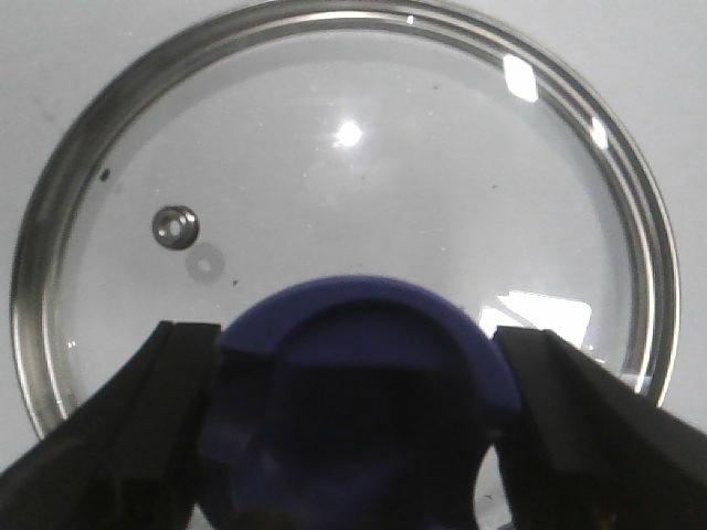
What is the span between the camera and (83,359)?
0.499 feet

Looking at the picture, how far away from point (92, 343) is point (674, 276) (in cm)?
16.3

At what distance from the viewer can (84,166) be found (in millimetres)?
143

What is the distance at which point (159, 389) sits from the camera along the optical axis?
8.8 centimetres

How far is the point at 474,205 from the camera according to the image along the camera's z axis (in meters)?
0.15

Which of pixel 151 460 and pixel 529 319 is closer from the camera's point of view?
pixel 151 460

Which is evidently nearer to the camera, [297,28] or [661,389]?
[297,28]

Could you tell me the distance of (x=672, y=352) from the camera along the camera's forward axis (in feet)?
0.51

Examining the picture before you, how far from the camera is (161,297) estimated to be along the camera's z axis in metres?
0.15

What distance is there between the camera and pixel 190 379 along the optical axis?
0.295 ft

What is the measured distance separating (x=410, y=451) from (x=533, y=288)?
0.261 feet

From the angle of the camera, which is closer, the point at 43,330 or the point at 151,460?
the point at 151,460

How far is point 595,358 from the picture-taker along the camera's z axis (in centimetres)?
15.8

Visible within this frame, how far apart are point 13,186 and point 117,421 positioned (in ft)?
0.30

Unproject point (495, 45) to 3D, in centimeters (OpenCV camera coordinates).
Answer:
(3.6, -5.0, 14.0)

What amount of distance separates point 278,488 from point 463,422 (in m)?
0.03

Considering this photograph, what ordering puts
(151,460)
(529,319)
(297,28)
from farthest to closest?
(529,319) > (297,28) > (151,460)

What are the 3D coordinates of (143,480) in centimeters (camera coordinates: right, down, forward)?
(-2.8, 3.2, 7.3)

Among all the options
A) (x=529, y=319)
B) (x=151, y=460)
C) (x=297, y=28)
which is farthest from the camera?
(x=529, y=319)

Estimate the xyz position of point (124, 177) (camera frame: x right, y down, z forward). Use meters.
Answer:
(-0.061, -0.017, 0.144)

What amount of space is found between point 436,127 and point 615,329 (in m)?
0.08

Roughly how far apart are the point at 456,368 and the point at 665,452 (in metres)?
0.03

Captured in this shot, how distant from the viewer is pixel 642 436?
75mm
